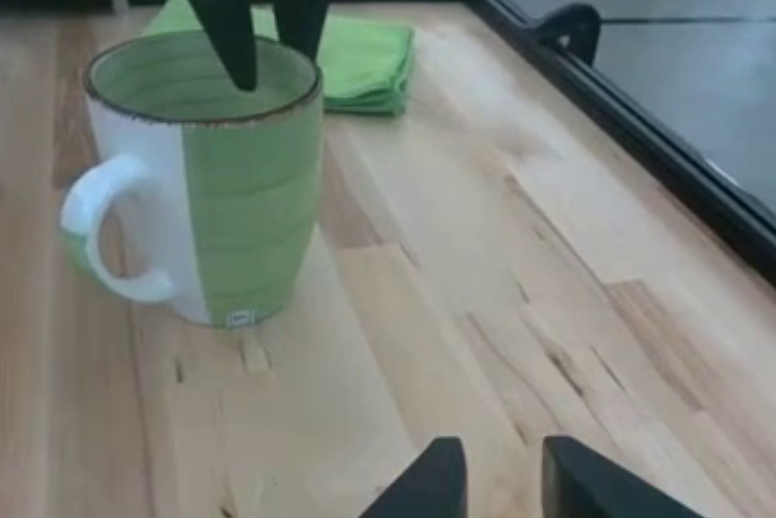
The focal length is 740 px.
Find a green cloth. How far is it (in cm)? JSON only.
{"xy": [366, 51], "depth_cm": 55.4}
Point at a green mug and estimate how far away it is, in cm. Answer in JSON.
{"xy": [205, 180], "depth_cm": 26.7}
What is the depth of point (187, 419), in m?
0.287
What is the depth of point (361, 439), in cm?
29.0
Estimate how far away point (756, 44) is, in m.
3.356
